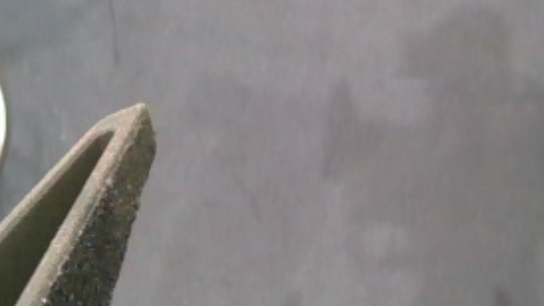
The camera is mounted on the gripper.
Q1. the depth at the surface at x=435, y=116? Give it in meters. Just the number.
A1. 0.351

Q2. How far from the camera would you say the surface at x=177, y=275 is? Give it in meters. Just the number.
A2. 0.352

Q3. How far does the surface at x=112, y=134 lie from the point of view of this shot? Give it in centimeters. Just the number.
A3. 11.7

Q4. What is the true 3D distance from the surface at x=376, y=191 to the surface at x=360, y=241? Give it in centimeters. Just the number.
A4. 2.8

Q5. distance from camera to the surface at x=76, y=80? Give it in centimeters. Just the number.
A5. 39.5

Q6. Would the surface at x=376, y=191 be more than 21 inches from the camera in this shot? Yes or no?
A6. no

